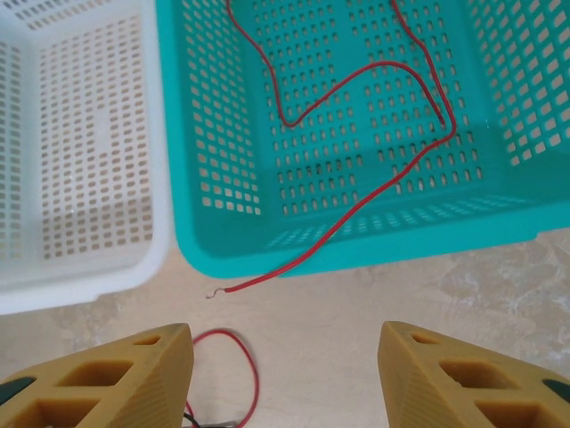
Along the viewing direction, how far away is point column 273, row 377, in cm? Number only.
30.2
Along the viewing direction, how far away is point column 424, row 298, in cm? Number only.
28.1
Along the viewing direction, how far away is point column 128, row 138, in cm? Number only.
36.6
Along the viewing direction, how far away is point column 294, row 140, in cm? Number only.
32.4
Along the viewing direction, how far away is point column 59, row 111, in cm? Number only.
39.5
